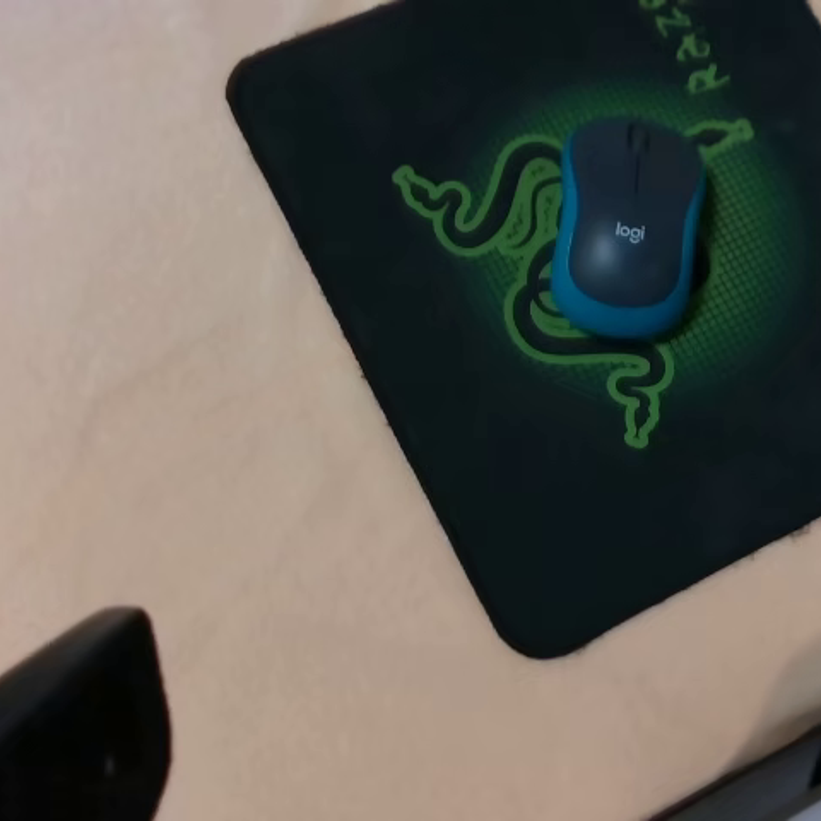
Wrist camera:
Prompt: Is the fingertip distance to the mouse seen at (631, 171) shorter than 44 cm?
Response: yes

